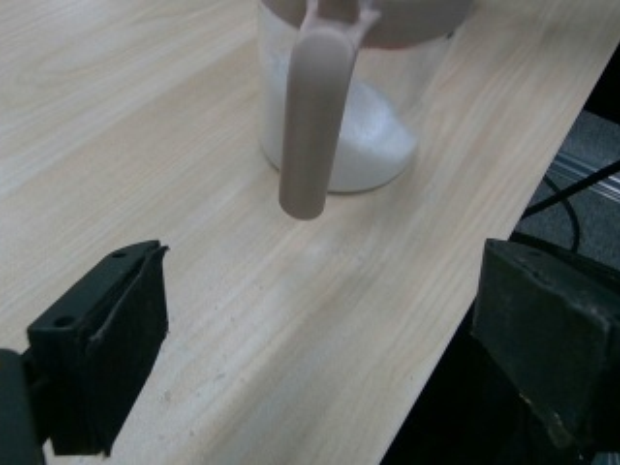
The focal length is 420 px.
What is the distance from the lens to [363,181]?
193 mm

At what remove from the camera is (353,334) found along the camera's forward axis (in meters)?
0.161

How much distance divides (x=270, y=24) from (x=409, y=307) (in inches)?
4.74

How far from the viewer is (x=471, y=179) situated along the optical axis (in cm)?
21.4

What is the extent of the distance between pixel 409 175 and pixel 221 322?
0.382ft

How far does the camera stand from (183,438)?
0.134 meters

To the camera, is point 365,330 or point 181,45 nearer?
point 365,330

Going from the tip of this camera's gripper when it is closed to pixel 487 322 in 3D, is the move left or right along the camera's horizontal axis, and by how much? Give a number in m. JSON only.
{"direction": "right", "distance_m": 0.035}

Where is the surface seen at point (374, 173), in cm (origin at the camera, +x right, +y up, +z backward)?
(2.9, 2.7, -19.2)

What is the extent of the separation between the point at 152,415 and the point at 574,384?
122 mm

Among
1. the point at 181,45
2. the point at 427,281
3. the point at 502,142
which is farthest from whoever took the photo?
the point at 181,45

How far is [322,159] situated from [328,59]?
0.034m

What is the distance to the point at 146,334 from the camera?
0.086 metres

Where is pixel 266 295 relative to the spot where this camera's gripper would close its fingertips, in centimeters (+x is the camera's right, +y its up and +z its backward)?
(-2.1, -1.7, -5.2)

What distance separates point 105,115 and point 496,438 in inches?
10.07

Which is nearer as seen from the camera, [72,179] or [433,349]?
[433,349]

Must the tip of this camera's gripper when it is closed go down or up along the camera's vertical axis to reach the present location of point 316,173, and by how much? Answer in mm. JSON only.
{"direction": "up", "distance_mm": 28}

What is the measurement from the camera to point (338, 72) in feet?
0.386

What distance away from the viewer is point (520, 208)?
8.10 inches

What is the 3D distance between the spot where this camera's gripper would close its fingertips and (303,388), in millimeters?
58

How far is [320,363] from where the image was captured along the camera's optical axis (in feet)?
0.502

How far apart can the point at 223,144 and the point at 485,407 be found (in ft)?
0.618

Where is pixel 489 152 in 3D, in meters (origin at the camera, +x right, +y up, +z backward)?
(0.094, 0.043, -0.227)

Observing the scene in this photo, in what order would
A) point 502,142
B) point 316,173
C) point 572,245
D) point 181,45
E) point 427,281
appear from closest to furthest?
point 316,173
point 427,281
point 502,142
point 181,45
point 572,245

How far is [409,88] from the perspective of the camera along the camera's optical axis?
16.1 centimetres

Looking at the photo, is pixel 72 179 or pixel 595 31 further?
pixel 595 31

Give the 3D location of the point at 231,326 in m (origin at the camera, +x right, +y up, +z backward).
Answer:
(-0.030, -0.035, -0.157)
